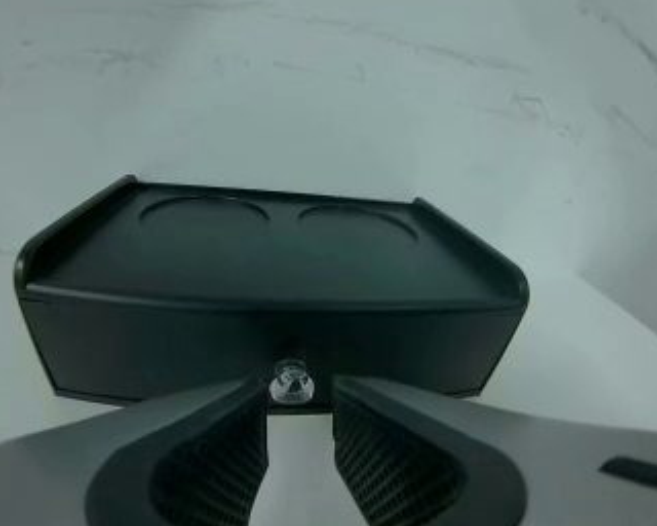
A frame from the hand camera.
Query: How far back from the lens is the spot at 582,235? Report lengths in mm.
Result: 351 mm, roughly.
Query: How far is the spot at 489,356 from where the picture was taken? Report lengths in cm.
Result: About 16.8 cm from the camera.
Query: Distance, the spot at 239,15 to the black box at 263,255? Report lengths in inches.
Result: 7.0 in or so.
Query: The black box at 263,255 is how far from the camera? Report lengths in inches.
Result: Its depth is about 6.5 in.
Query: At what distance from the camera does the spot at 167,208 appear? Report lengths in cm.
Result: 19.7 cm.
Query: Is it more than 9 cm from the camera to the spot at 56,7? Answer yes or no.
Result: Yes
